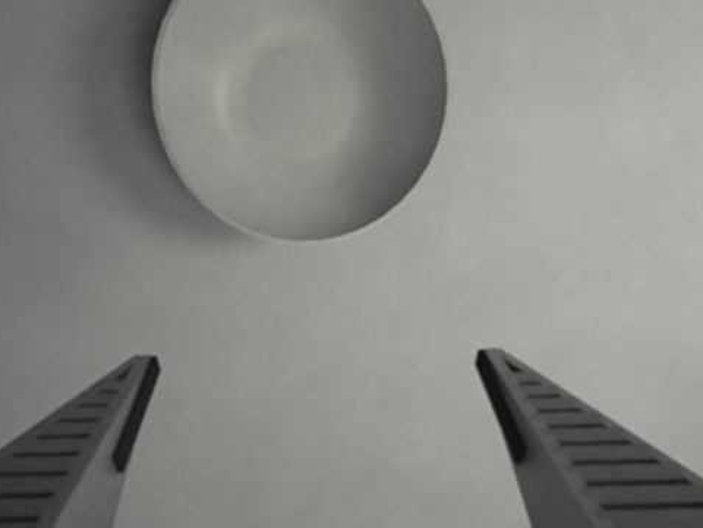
### When you look at this picture and think about how far things are from the camera, which would you say is nearer, the spot at (571, 323) or the bowl at (302, 110)?
The bowl at (302, 110).

### Is the spot at (179, 387) nearer than 640 millimetres to the camera or not? (Y/N)
Y.

### Give me the range from the camera to the spot at (295, 260).
352 millimetres.

### Less than 100 millimetres between the lens and the spot at (394, 107)? (Y/N)
N.

